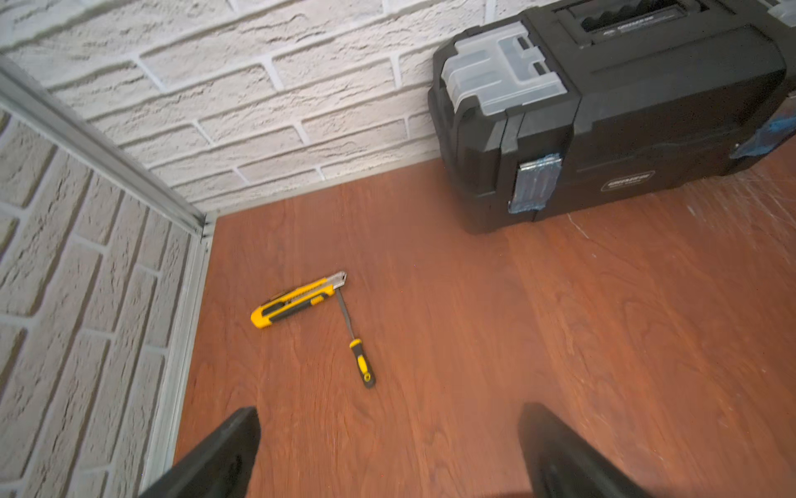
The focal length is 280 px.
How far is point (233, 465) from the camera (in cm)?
7.9
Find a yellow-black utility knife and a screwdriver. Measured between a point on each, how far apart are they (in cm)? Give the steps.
Yellow-black utility knife: pixel (288, 303), depth ≈ 43.3 cm
Screwdriver: pixel (366, 372), depth ≈ 37.4 cm
Difference across the image ≈ 14.7 cm
Depth difference = 43.3 − 37.4 = 5.9 cm
Straight-line distance = √(difference across the image² + depth difference²) = √(14.7² + 5.9²) = 15.8 cm
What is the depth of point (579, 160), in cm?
31.4
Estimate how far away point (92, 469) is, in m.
0.331
